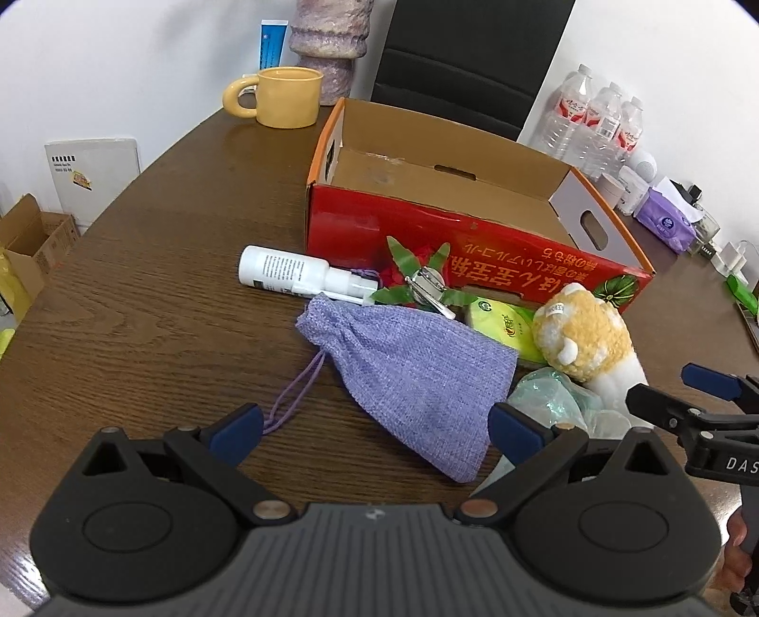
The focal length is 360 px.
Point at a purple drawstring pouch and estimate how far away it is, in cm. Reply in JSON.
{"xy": [430, 378], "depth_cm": 21.4}
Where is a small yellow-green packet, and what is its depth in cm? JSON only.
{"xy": [504, 322], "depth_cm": 25.1}
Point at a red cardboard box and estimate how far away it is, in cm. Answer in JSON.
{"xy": [383, 153], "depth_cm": 41.8}
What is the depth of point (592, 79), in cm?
48.9
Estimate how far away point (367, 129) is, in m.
0.39
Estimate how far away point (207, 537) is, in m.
0.05
